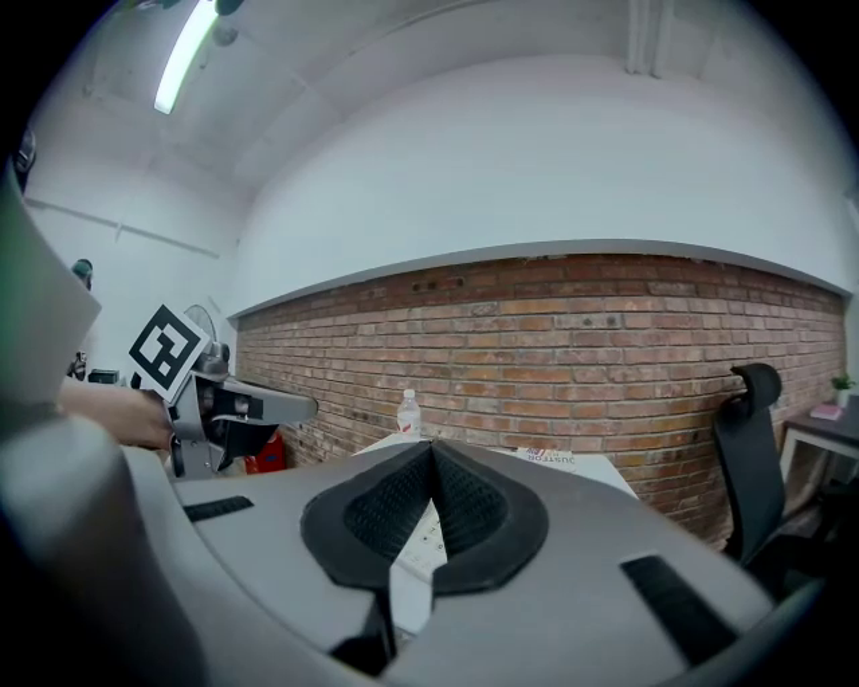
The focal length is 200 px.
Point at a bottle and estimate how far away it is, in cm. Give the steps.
Pixel: (410, 411)
Edges: (409, 389), (409, 434)
Size in pixels = 434 - 389 = 45 px
Actual size ≈ 13.1 cm
Distance = focal length * actual size / size in pixels = 200 * 13.1 / 45 = 58.2 cm
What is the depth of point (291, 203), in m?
1.211
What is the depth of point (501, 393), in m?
0.678
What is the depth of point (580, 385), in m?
0.575
